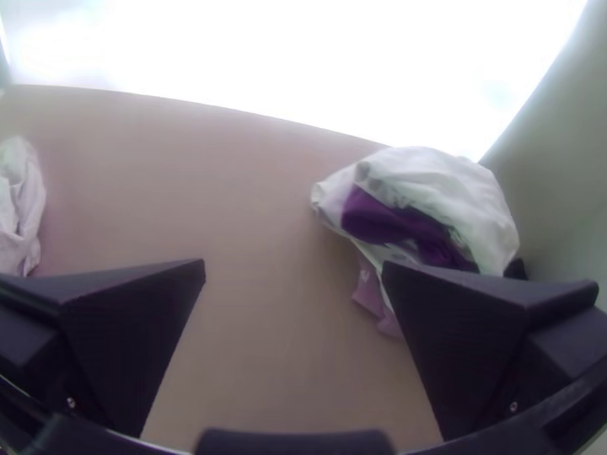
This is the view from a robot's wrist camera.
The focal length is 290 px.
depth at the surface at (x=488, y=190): 38.0 centimeters
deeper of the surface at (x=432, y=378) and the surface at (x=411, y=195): The surface at (x=411, y=195)
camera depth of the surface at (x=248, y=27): 55.8 centimeters
